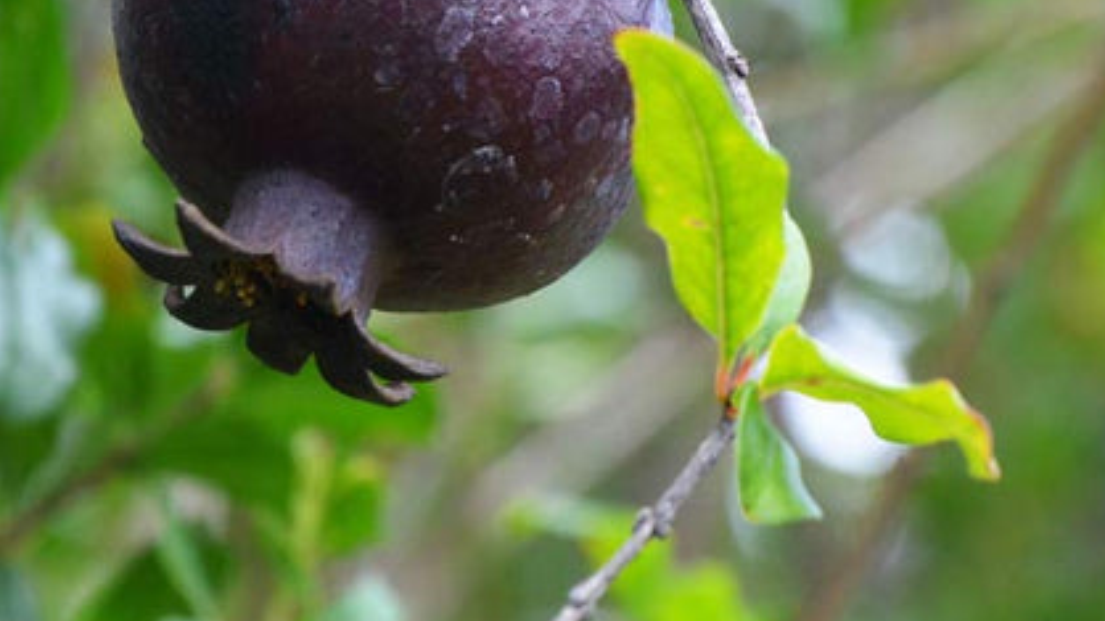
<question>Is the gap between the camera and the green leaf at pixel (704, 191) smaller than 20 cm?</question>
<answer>no</answer>
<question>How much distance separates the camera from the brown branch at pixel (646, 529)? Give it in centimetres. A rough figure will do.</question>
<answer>41 cm</answer>
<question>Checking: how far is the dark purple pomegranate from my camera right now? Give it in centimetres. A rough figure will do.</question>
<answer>43 cm</answer>
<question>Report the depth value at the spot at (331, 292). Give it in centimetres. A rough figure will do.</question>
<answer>43 cm</answer>
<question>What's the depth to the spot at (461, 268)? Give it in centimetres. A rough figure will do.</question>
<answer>45 cm</answer>
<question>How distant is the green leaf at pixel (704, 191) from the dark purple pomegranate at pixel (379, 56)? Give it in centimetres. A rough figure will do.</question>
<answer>4 cm</answer>
